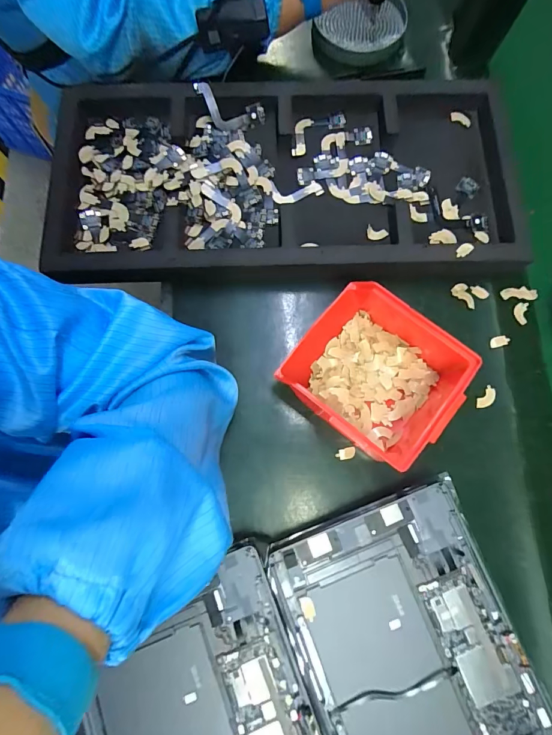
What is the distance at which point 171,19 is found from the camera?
0.383m

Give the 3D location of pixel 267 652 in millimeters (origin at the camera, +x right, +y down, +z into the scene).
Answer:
(-7, 229, 296)

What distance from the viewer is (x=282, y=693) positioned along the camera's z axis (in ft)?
0.955

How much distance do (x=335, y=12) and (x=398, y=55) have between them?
0.305 feet

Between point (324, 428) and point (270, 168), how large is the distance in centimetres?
28.8

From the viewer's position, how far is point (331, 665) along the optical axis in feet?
0.976

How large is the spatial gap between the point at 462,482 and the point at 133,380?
0.312m

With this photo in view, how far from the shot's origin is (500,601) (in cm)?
30.7

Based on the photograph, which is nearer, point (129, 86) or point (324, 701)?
point (324, 701)

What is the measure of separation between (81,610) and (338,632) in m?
0.249

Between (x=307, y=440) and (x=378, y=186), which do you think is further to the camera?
(x=378, y=186)

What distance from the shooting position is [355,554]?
0.316 m

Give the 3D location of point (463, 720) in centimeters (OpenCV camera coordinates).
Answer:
(14.9, 28.1, 29.2)

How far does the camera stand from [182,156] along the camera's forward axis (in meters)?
0.402

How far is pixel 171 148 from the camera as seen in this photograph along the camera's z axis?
0.405 m

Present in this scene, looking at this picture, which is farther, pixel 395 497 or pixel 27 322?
pixel 395 497

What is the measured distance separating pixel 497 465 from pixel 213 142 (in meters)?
0.451

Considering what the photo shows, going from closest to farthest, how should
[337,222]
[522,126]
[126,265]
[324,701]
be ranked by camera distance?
[324,701], [126,265], [337,222], [522,126]

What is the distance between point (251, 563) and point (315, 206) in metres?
0.361

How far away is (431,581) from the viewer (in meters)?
0.311

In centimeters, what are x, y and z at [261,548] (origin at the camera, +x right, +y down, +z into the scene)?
(-1.3, 15.4, 31.4)

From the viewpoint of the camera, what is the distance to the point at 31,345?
0.215 m

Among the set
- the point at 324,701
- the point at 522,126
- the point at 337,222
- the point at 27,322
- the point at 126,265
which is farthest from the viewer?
the point at 522,126
